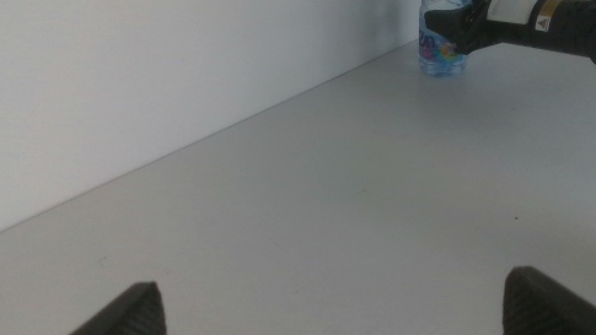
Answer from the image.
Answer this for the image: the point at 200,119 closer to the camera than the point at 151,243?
No.
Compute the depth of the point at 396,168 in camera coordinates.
The camera is 24.5 inches from the point at 396,168.
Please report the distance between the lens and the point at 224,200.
It's about 24.7 inches away.
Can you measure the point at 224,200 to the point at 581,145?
Close to 15.8 inches.
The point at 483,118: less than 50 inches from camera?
Yes.
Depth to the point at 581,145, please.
That's 23.8 inches.
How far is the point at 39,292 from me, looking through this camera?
Somewhere near 22.1 inches.
